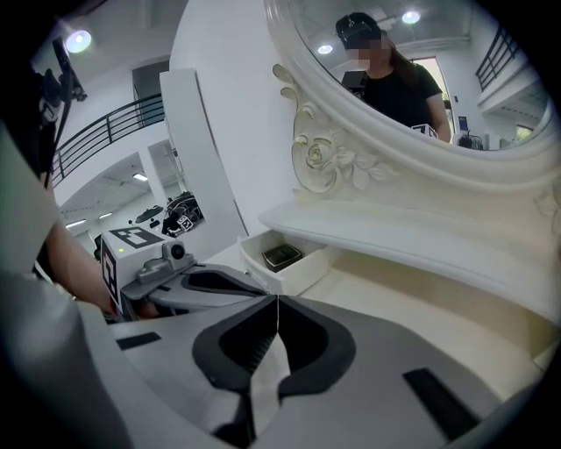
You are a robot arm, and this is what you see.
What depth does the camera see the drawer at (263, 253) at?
Roughly 28 cm.
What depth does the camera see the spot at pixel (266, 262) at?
Roughly 26 cm.
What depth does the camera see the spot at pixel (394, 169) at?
Roughly 15 cm.
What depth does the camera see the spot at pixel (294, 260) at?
Roughly 24 cm.
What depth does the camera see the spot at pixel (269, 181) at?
Roughly 49 cm.
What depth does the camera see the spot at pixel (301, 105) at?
Roughly 20 cm.
